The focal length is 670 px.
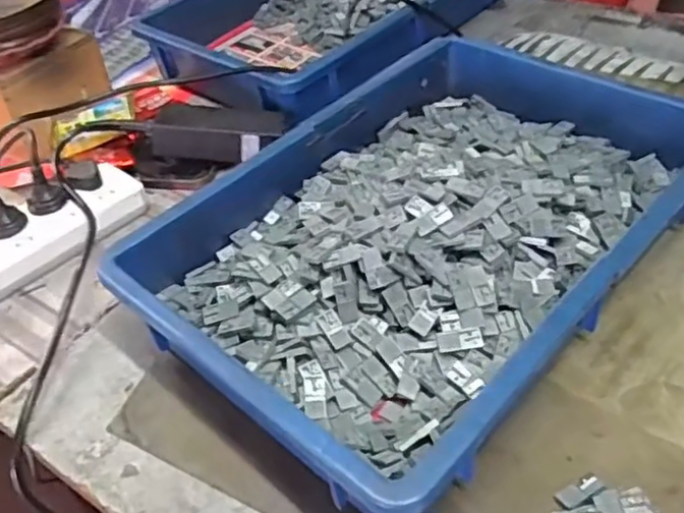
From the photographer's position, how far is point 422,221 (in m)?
0.488

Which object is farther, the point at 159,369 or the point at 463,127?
the point at 463,127

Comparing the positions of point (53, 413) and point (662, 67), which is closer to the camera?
point (53, 413)

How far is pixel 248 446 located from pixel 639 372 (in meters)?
0.270

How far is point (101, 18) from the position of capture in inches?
42.55

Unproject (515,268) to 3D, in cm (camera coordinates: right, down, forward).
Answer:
(12.4, 0.8, 48.8)

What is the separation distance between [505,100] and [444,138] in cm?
11.3

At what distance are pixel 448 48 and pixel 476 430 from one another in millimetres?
450

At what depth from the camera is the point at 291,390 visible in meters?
0.440

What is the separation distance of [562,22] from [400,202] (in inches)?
19.37

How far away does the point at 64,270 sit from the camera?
60.1 cm

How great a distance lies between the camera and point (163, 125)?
66.4 cm

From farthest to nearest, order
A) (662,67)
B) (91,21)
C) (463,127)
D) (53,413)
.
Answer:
(91,21) > (662,67) > (463,127) > (53,413)

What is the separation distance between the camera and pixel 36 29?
2.295 feet

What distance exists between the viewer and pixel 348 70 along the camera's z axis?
2.381ft

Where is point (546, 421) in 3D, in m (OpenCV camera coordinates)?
(0.133, 0.108, 0.450)

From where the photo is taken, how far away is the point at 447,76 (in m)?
0.704

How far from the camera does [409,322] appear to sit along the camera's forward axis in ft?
1.544

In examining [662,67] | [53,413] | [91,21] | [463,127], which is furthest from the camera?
[91,21]

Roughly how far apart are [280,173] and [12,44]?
0.341 m

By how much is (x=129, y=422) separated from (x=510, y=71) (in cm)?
48.3

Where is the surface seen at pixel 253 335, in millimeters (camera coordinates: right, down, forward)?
(-63, 56, 481)

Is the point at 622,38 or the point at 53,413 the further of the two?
the point at 622,38
